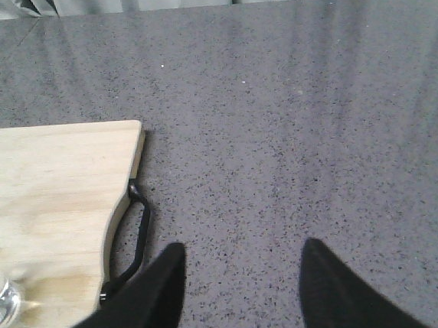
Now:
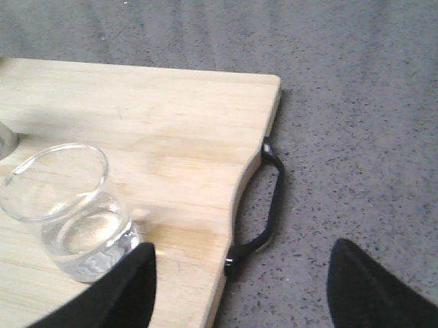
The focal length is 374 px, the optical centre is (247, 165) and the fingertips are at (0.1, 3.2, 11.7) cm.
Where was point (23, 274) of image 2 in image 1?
out of view
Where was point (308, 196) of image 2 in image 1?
[172, 223]
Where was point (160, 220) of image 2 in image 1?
[38, 275]
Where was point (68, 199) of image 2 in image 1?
out of view
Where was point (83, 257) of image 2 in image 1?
out of view
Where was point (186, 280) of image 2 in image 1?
[66, 321]
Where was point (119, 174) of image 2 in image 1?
out of view
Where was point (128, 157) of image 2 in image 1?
[2, 221]
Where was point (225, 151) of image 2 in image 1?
[94, 199]
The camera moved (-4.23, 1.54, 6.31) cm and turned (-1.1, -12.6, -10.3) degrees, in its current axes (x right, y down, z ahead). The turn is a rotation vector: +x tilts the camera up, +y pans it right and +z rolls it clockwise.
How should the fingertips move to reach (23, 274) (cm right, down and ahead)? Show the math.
In image 1: out of view, so can't triangulate
Depth by eye ~ 20.9 cm
Right of the camera = (x - centre x) * depth / focal length = (23 - 247) * 20.9 / 374 = -12.5 cm
Down from the camera = (y - centre y) * depth / focal length = (274 - 165) * 20.9 / 374 = 6.1 cm
Offset = (right, down, depth) - fingertips = (-12.5, 6.1, 20.9) - (0.1, 3.2, 11.7) = (-12.6, 2.9, 9.2) cm
Would closing now pinch that exact spot? no
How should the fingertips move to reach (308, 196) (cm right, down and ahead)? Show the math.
In image 1: (172, 223)
Lens distortion: small
With the camera's turn undone = (172, 223) rotated by (1.1, 12.6, 10.3) degrees = (247, 208)
Disparity in x = 247 - 308 = -61 px
Pixels from centre = 247 - 247 = 0 px
Depth = (focal length * move right - pixels from centre * move ahead) / disparity = (374 * (-4.23) - 0 * 6.31) / (-61) = (-1582.02 - 0) / (-61) = -1582.02 / (-61) = 25.9 cm
Right of the camera = (x - centre x) * depth / focal length = (308 - 247) * 25.9 / 374 = 4.2 cm
Down from the camera = (y - centre y) * depth / focal length = (196 - 165) * 25.9 / 374 = 2.1 cm
Offset = (right, down, depth) - fingertips = (4.2, 2.1, 25.9) - (0.1, 3.2, 11.7) = (4.1, -1.1, 14.2) cm
Would closing now pinch that exact spot? no
